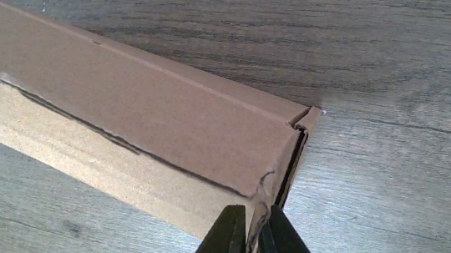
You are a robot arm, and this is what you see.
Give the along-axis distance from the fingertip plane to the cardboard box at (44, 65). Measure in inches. 1.9 inches
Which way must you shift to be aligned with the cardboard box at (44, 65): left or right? Left
